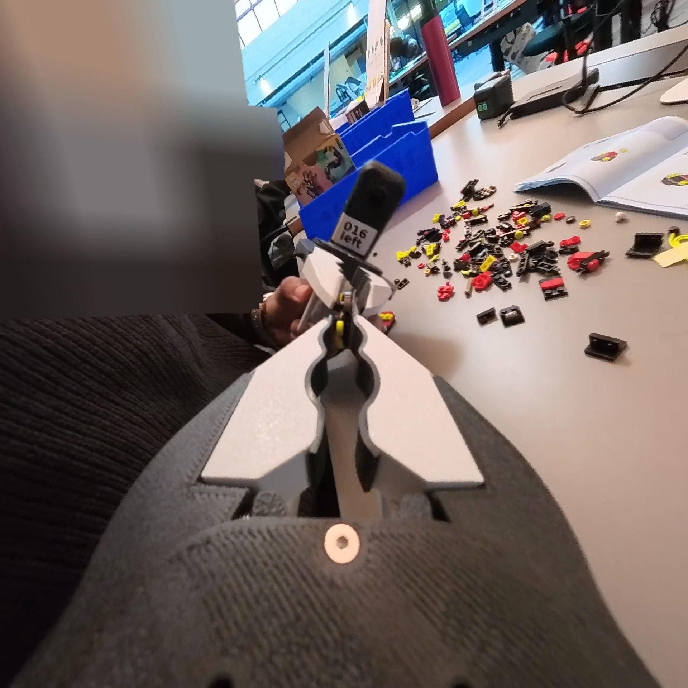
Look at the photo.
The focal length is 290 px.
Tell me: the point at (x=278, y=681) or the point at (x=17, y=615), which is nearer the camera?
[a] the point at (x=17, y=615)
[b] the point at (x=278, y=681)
b
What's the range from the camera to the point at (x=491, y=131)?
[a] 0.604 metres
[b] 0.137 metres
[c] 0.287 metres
a
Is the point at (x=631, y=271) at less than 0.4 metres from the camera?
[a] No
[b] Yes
b
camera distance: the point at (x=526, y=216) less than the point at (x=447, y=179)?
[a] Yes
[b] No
a
